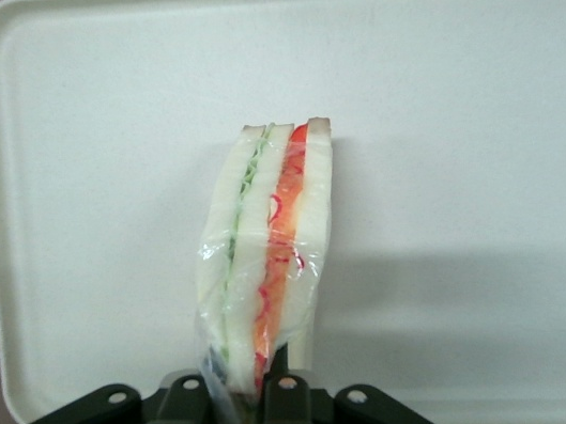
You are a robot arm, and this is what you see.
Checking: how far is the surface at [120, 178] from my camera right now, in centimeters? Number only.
24.9
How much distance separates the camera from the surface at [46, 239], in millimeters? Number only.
254
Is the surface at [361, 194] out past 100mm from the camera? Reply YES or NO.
YES.
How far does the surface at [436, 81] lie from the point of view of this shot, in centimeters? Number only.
23.5
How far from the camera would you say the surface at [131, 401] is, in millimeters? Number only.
108
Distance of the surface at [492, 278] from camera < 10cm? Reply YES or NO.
NO.
